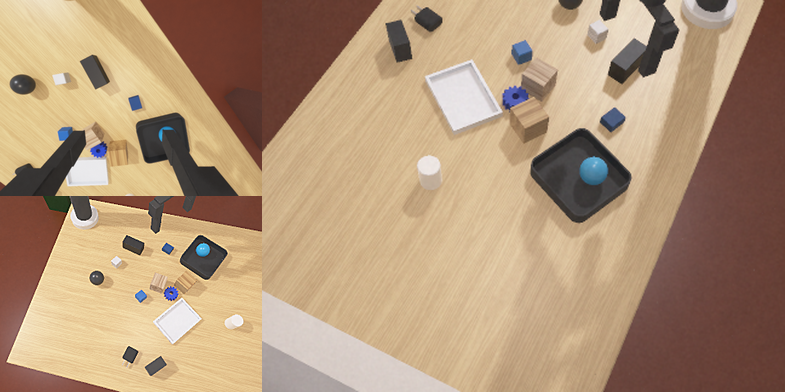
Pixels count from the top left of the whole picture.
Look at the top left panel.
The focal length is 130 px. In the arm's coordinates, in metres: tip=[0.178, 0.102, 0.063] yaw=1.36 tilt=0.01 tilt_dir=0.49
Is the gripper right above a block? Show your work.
Block: at (135, 102)
Spot straight below the gripper: (126, 101)
Error right in the picture ≈ 0.018 m
Error up in the picture ≈ 0.000 m
Picture right, in the arm's axes = (cos(yaw), sin(yaw)) = (cos(1.36), sin(1.36)) = (0.209, 0.978)
Picture up, in the arm's axes = (-sin(yaw), cos(yaw)) = (-0.978, 0.209)
Move = error right × picture right + error up × picture up = 0.018 × (0.209, 0.978) + 0.000 × (-0.978, 0.209) = (0.004, 0.018) m
Target = tip + move = (0.178, 0.102) + (0.004, 0.018) = (0.182, 0.120) m
Distance to move = √(0.004² + 0.018²) = 0.018 m
Lined up (within 0.02 m)? 0.018 < 0.02, so yes
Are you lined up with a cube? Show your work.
Cube: at (93, 135)
Spot straight below the gripper: (126, 101)
Error right in the picture ≈ -0.074 m
Error up in the picture ≈ -0.066 m
Picture right, in the arm's axes = (cos(yaw), sin(yaw)) = (cos(1.36), sin(1.36)) = (0.209, 0.978)
Picture up, in the arm's axes = (-sin(yaw), cos(yaw)) = (-0.978, 0.209)
Move = error right × picture right + error up × picture up = -0.074 × (0.209, 0.978) + (-0.066) × (-0.978, 0.209) = (0.049, -0.086) m
Target = tip + move = (0.178, 0.102) + (0.049, -0.086) = (0.227, 0.016) m
Distance to move = √(0.049² + (-0.086)²) = 0.099 m
Lined up (within 0.02 m)? 0.099 ≥ 0.02, so no
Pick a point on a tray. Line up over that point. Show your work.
Tray: at (152, 138)
Spot straight below the gripper: (126, 101)
Error right in the picture ≈ 0.063 m
Error up in the picture ≈ -0.098 m
Picture right, in the arm's axes = (cos(yaw), sin(yaw)) = (cos(1.36), sin(1.36)) = (0.209, 0.978)
Picture up, in the arm's axes = (-sin(yaw), cos(yaw)) = (-0.978, 0.209)
Move = error right × picture right + error up × picture up = 0.063 × (0.209, 0.978) + (-0.098) × (-0.978, 0.209) = (0.109, 0.041) m
Target = tip + move = (0.178, 0.102) + (0.109, 0.041) = (0.287, 0.143) m
Distance to move = √(0.109² + 0.041²) = 0.116 m
Lined up already (within 0.02 m)? 0.116 ≥ 0.02, so no
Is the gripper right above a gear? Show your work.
Gear: at (98, 151)
Spot straight below the gripper: (126, 101)
Error right in the picture ≈ -0.074 m
Error up in the picture ≈ -0.126 m
Picture right, in the arm's axes = (cos(yaw), sin(yaw)) = (cos(1.36), sin(1.36)) = (0.209, 0.978)
Picture up, in the arm's axes = (-sin(yaw), cos(yaw)) = (-0.978, 0.209)
Move = error right × picture right + error up × picture up = -0.074 × (0.209, 0.978) + (-0.126) × (-0.978, 0.209) = (0.108, -0.099) m
Target = tip + move = (0.178, 0.102) + (0.108, -0.099) = (0.286, 0.003) m
Distance to move = √(0.108² + (-0.099)²) = 0.147 m
Lined up (within 0.02 m)? 0.147 ≥ 0.02, so no
